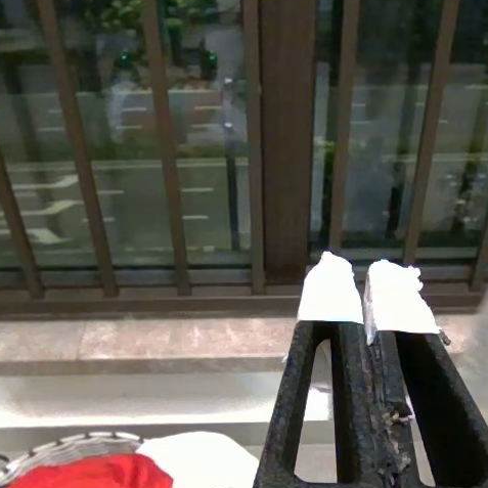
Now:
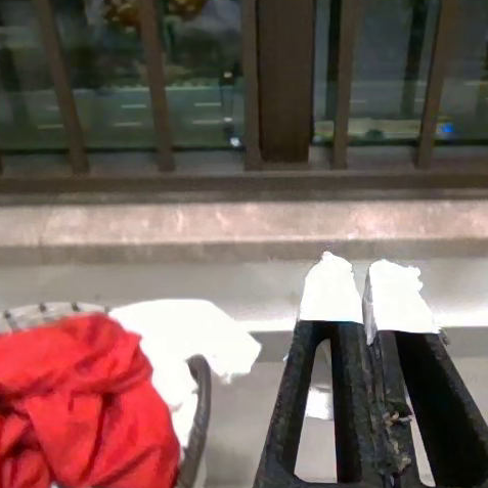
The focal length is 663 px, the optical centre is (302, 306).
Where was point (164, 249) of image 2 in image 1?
[182, 362]
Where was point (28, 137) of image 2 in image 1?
[63, 256]
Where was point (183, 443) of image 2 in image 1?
out of view
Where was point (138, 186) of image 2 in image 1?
[160, 306]
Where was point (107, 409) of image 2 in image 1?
out of view
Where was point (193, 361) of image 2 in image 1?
out of view
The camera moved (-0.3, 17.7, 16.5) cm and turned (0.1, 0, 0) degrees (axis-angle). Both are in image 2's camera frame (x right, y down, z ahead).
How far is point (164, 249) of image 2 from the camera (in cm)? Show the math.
Match in image 1: (182, 362)
Lens distortion: small
Without the rotation = (182, 362) rotated by (-0.1, 0, 0) degrees = (182, 363)
Shift in y = 363 − 249 = 114 px
Pixels from centre = 363 − 306 = 57 px
Depth = (focal length × move down − pixels from centre × move ahead) / shift = (663 × 17.7 − 57 × 16.5) / 114 = (11735.1 − 940.5) / 114 = 10794.6 / 114 = 94.7 cm
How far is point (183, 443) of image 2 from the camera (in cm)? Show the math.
Match in image 1: out of view, so can't triangulate
Depth by eye ≈ 60.2 cm
